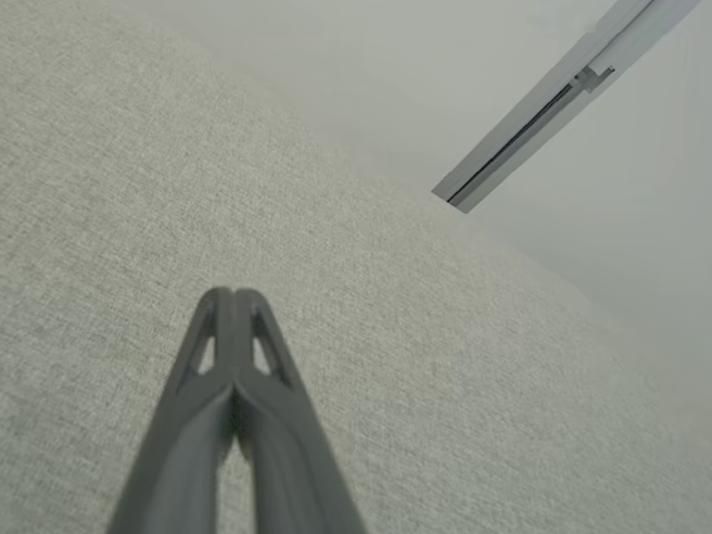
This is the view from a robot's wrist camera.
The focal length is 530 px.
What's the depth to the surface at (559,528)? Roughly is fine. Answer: 24 centimeters
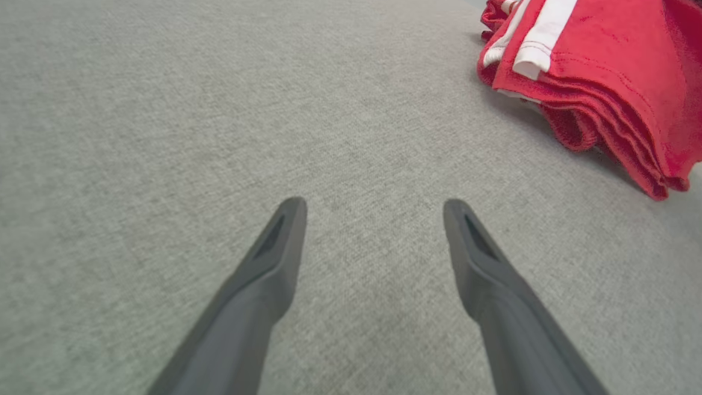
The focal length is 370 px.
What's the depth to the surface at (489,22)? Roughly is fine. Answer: 32 centimeters
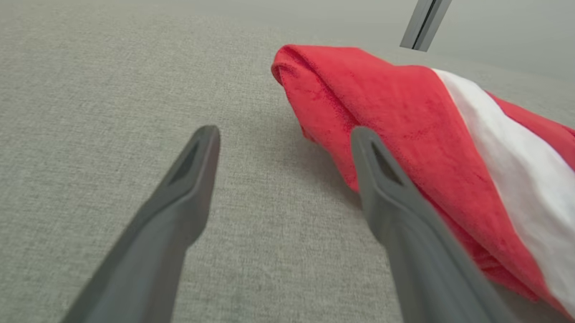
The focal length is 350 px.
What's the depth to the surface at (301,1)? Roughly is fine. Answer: 68 centimeters
